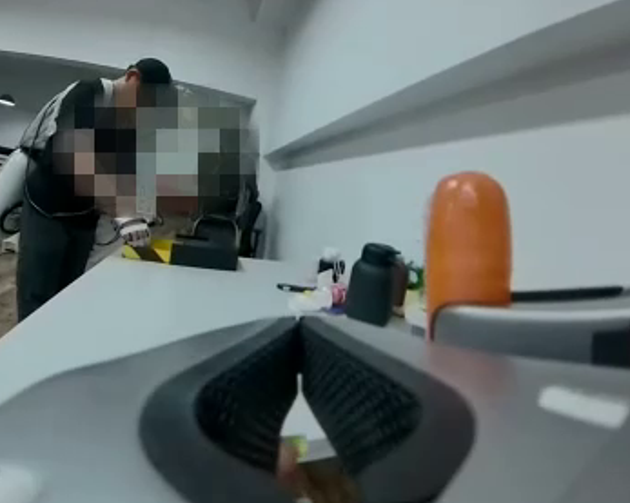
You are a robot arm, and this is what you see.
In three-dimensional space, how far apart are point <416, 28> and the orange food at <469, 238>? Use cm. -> Roughly 98.1cm.
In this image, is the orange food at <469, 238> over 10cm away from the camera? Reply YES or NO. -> YES.
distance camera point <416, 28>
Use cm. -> Roughly 71.3cm.
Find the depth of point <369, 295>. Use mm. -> Roughly 717mm.
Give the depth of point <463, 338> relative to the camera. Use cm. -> Roughly 11.9cm.
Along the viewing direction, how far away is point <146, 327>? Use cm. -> Roughly 49.1cm.
